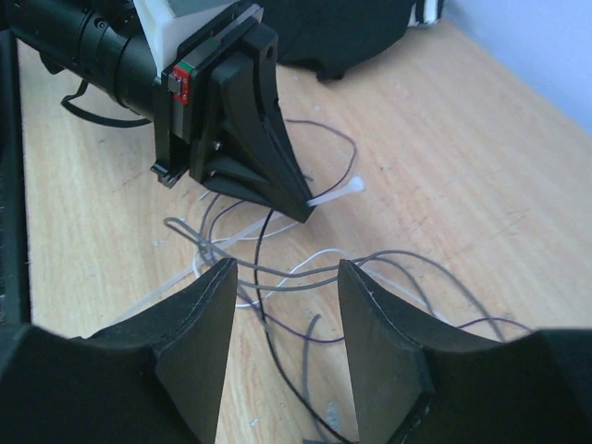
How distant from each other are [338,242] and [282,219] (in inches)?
2.16

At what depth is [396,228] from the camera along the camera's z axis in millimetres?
354

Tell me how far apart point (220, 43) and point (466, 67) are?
54.9cm

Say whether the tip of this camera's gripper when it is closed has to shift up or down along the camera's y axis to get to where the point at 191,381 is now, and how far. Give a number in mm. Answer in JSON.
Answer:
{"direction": "down", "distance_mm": 17}

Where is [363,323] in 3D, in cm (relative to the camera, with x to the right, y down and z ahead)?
(1.8, 2.7, 9.9)

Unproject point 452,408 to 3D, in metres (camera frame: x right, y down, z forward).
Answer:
(0.023, 0.027, 0.053)

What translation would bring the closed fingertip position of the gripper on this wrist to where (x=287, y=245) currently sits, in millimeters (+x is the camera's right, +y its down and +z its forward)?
(-4, 1, 169)

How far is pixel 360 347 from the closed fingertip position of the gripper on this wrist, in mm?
53

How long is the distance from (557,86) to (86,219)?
692 millimetres

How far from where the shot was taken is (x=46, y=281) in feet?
0.85

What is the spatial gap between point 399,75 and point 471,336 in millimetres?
533

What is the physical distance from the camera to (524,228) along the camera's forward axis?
1.271ft

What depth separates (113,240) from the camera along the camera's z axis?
0.950ft

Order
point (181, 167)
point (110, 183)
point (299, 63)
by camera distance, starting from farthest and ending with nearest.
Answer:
point (299, 63)
point (110, 183)
point (181, 167)

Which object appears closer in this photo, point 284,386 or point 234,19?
point 234,19

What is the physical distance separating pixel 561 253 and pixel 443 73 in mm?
330

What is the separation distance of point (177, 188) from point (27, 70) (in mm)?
235

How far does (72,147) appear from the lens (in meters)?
0.34

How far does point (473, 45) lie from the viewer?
644 mm

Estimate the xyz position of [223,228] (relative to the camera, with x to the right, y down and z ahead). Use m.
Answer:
(-0.065, 0.003, 0.316)

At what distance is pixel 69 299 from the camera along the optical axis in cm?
25.5

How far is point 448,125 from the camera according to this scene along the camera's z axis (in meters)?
0.48

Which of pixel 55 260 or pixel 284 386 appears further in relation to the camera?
pixel 55 260

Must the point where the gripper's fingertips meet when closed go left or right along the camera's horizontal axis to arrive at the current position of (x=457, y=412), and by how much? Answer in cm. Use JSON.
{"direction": "right", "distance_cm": 2.9}

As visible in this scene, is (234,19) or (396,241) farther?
(396,241)

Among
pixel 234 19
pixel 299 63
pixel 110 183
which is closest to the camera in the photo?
pixel 234 19

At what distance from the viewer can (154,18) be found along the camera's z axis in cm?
14.2
